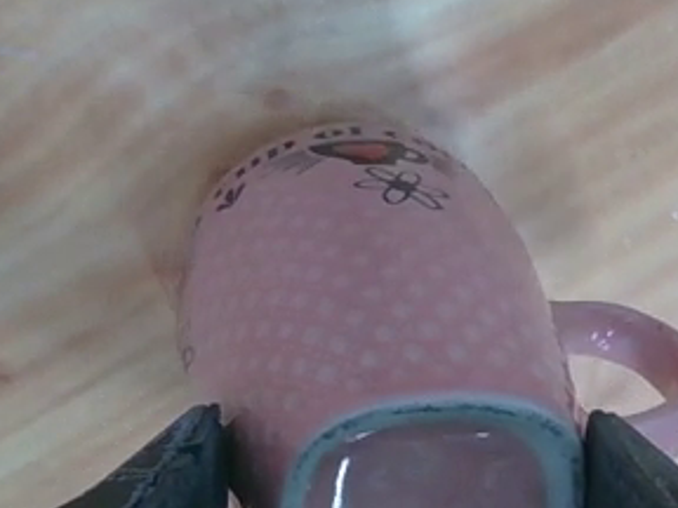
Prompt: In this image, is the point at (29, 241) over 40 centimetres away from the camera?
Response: no

